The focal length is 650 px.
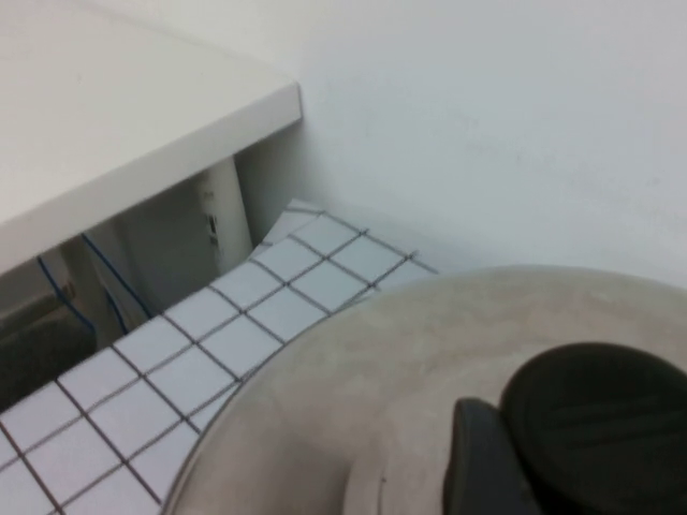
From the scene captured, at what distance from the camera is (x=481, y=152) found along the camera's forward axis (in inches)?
17.46

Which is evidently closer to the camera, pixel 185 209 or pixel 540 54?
pixel 540 54

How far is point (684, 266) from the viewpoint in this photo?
37.9cm

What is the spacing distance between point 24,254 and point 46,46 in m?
0.305

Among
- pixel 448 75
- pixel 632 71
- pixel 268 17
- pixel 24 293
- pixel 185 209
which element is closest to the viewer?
pixel 632 71

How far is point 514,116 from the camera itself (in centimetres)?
40.8

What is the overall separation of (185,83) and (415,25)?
23.3 centimetres

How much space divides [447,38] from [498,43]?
0.125ft

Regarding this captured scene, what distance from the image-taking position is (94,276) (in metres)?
1.054

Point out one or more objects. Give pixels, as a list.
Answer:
- lid (354, 398)

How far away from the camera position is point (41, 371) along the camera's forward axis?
4.077 feet

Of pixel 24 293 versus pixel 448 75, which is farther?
pixel 24 293

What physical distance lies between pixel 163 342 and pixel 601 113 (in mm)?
299

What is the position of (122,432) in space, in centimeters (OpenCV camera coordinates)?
(-12.5, 9.2, 37.4)

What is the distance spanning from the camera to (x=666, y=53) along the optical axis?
0.320m

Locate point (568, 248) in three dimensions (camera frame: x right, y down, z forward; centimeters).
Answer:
(15.1, -1.5, 43.6)

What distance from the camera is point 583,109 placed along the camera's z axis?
14.62 inches

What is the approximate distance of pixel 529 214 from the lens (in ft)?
1.452
